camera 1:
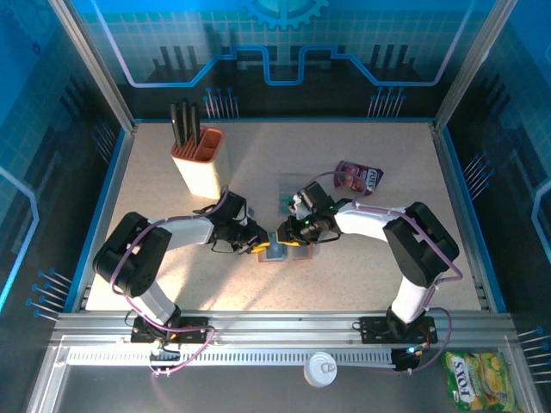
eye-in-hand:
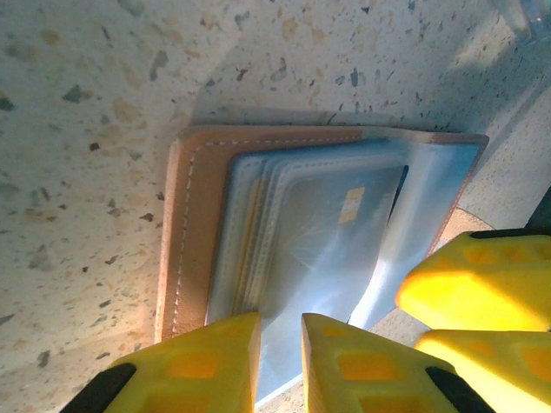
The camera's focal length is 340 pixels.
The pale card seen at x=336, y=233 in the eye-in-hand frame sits 10.1 centimetres from the camera.
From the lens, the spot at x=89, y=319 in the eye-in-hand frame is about 7.1 centimetres away.
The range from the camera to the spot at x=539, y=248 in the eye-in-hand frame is 12.0 centimetres.
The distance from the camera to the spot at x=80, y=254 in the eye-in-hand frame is 6.3 centimetres.
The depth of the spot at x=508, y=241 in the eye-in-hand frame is 12.5 centimetres.
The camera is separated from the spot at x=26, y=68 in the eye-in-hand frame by 4.5 centimetres.
